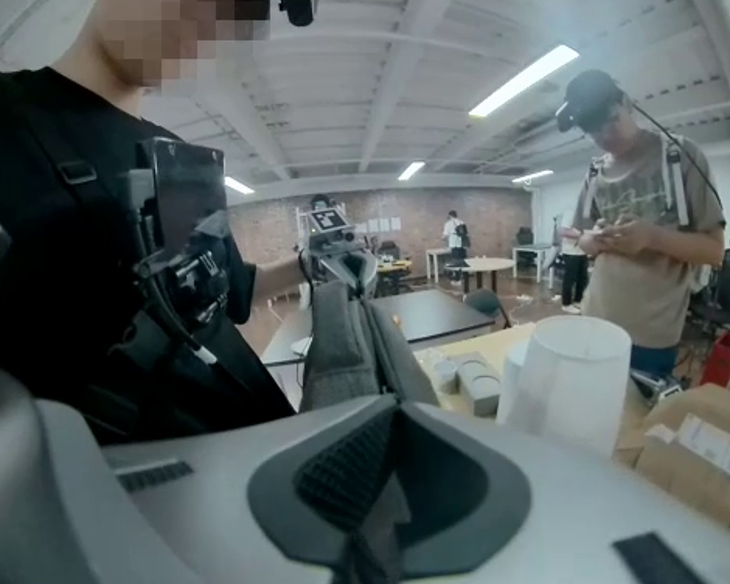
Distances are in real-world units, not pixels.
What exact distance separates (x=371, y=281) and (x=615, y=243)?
2.613ft

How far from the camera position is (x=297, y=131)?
9.701 ft

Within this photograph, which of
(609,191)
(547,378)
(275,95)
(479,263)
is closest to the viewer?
(547,378)

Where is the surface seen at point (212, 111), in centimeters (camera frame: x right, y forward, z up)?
(-185.0, 207.9, 203.6)

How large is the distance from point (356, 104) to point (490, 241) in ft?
12.787

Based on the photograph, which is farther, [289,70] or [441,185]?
[441,185]

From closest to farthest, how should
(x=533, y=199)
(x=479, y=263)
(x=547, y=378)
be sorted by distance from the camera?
(x=547, y=378) → (x=479, y=263) → (x=533, y=199)

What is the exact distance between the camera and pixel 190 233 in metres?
0.184

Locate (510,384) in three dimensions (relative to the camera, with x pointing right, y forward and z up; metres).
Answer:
(0.311, 0.436, -0.208)

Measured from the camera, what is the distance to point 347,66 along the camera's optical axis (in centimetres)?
176.0

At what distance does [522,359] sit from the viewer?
421 mm

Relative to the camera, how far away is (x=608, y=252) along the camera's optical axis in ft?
1.749

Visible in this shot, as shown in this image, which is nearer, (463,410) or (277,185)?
(463,410)

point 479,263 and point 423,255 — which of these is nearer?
point 479,263

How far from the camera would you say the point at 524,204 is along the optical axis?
14.581ft

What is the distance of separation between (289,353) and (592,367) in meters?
1.177

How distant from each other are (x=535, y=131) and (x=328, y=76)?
3.184 metres

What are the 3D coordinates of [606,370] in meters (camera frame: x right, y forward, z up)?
(0.221, 0.147, -0.079)

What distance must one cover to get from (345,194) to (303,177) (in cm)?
97.3

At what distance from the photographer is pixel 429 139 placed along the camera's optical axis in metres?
3.428

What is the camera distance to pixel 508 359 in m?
0.445

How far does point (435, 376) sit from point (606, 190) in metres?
0.853

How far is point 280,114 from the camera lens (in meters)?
2.494
